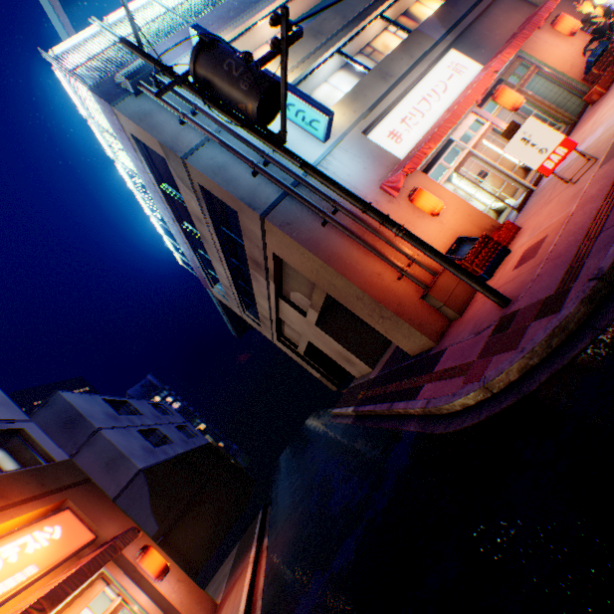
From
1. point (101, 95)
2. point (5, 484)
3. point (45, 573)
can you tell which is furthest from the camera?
point (101, 95)

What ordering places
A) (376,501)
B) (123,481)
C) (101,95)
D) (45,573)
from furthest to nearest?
(123,481)
(101,95)
(45,573)
(376,501)

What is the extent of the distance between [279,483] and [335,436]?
737 cm

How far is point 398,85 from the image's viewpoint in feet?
36.0

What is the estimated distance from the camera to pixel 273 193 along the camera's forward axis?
9.10 metres

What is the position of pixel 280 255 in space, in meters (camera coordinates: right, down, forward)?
(-0.86, -1.65, 10.09)

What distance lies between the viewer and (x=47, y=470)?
9453 mm

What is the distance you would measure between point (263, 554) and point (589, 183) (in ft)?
42.3

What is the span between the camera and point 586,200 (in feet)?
19.1

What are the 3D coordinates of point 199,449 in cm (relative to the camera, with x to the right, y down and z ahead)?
(-875, 1156, 2588)

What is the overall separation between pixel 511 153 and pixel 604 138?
6.71ft

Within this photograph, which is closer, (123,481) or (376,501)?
(376,501)

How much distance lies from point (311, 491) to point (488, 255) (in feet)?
28.2

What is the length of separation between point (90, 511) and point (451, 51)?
19.8m

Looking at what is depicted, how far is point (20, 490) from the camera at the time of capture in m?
8.08

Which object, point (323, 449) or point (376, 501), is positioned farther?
point (323, 449)

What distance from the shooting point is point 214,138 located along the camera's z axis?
9.14 metres

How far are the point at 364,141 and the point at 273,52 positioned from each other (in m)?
5.94

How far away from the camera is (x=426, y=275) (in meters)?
8.66

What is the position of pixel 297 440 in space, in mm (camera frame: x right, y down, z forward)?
(-785, 10319, 24720)

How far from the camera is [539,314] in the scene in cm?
452

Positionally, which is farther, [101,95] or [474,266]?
[101,95]

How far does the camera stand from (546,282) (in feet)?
16.5
